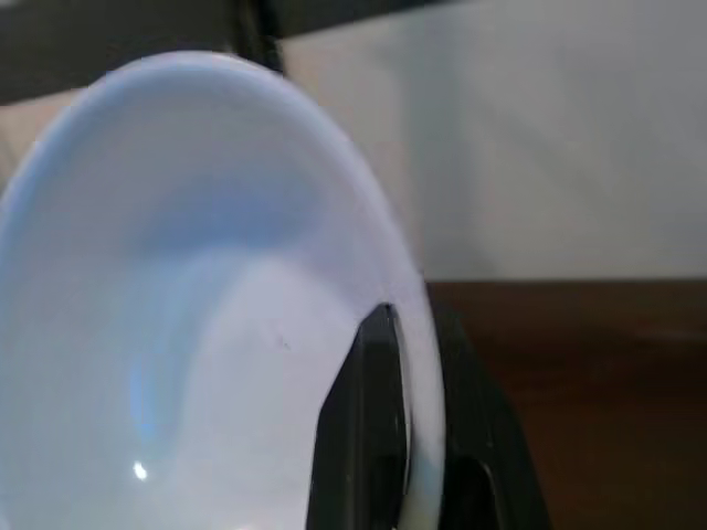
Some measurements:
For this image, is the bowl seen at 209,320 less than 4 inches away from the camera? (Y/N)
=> N
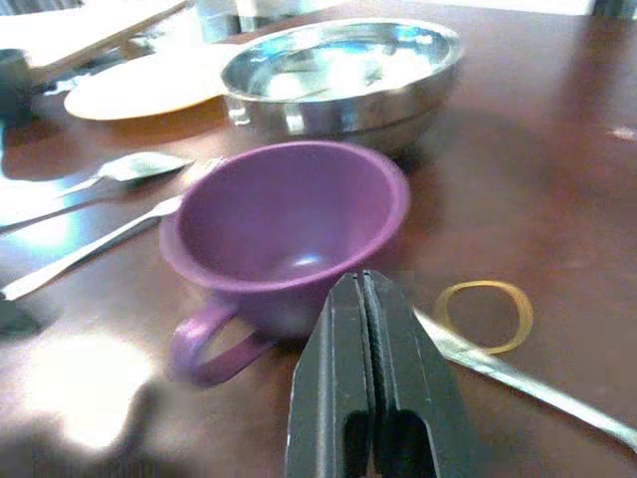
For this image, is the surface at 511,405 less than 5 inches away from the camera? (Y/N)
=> N
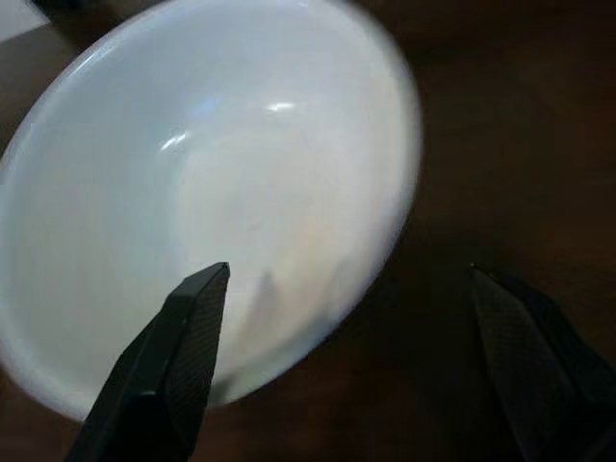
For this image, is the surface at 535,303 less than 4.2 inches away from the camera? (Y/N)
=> Y
